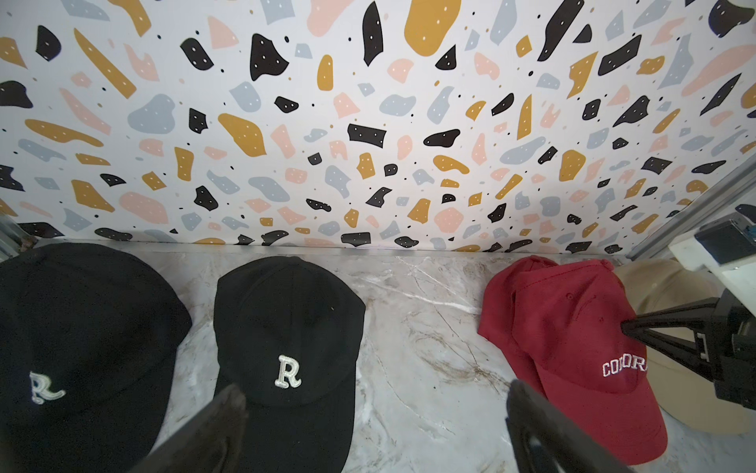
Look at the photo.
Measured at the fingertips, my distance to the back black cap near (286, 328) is 21.5 cm.
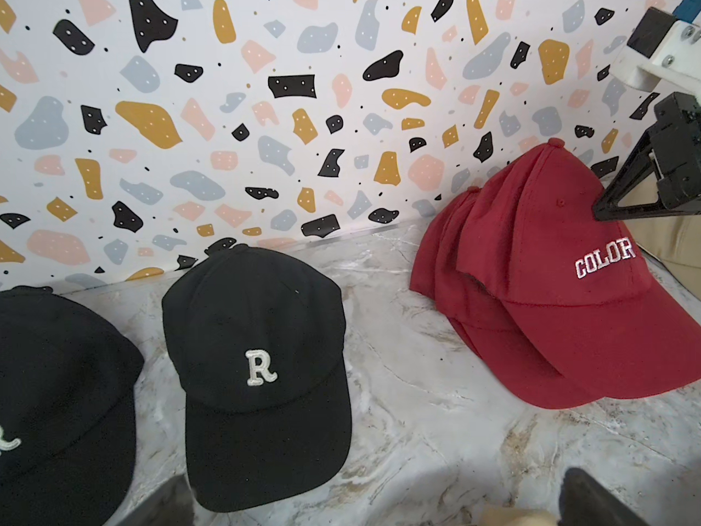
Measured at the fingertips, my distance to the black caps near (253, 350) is 27.4 cm.
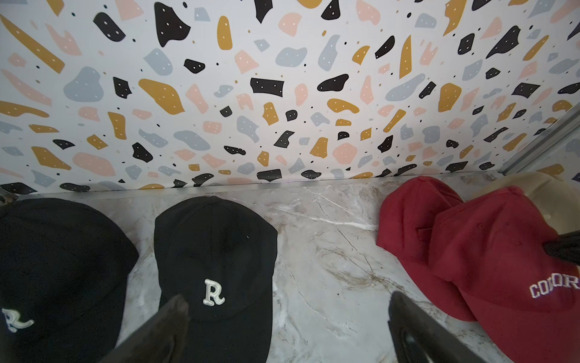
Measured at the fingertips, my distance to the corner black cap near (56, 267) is 32.5 cm.
